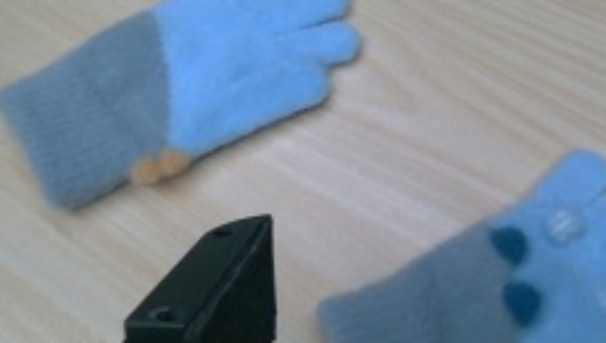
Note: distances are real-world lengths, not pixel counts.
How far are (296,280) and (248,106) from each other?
0.222 ft

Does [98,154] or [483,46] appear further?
[483,46]

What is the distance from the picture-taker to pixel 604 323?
0.158 meters

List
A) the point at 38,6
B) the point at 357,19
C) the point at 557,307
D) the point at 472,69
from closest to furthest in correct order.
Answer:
the point at 557,307
the point at 472,69
the point at 357,19
the point at 38,6

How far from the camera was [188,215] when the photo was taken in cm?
20.9

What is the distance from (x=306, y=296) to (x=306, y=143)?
5.9 centimetres

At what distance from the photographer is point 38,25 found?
0.870 ft

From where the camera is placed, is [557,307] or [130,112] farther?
[130,112]

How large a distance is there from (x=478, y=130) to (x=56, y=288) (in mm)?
156

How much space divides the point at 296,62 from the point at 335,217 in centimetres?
6.5

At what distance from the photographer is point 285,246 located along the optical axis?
198 mm

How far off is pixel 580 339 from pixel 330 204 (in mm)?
93

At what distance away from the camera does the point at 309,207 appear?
0.204 metres

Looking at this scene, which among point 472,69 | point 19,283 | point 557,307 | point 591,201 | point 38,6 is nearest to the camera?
point 557,307

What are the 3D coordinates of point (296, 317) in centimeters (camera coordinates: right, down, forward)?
(-0.2, 4.7, 18.4)

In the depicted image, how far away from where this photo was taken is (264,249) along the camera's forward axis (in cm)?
9.1

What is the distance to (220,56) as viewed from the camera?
22.8 centimetres

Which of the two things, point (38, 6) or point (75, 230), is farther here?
point (38, 6)

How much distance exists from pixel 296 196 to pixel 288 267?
27mm

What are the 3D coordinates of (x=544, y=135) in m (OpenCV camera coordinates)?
(0.090, -0.014, 0.205)

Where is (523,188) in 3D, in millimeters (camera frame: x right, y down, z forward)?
(79, 6, 196)

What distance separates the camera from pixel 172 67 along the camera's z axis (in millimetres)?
229

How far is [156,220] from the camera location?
0.687 ft
